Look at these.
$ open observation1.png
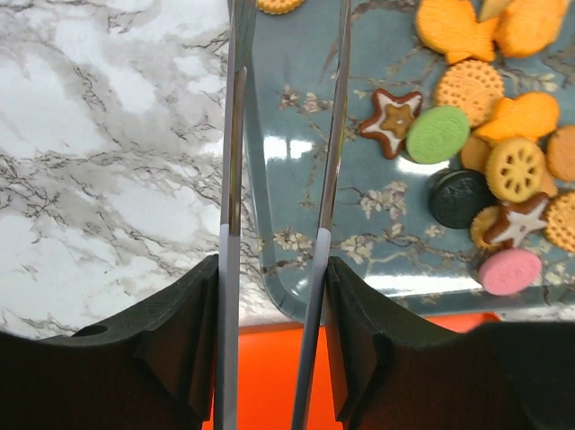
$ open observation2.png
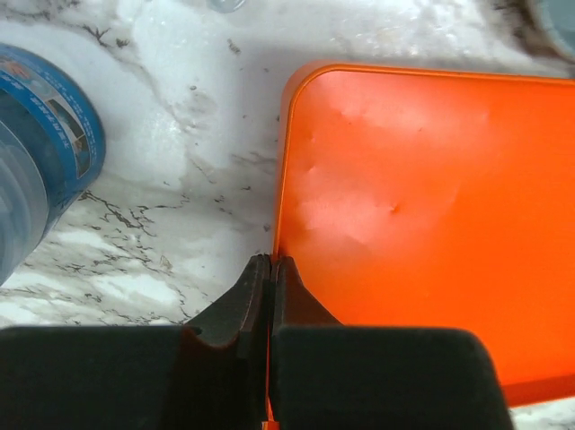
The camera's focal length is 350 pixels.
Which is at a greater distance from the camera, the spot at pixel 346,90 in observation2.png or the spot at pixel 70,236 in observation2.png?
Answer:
The spot at pixel 70,236 in observation2.png.
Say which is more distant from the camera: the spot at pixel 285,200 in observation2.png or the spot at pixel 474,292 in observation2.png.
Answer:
The spot at pixel 474,292 in observation2.png.
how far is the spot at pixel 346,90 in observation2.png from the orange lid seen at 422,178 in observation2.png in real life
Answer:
2.3 in.
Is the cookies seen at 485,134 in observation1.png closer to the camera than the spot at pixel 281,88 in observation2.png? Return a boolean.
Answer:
False
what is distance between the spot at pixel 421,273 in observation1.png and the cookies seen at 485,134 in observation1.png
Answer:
4.6 in.
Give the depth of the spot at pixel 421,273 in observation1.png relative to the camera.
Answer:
11.3 in.
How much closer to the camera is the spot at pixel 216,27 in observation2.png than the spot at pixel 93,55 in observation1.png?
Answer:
5.8 in.
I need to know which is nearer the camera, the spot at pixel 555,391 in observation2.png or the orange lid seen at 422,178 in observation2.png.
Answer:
The orange lid seen at 422,178 in observation2.png.
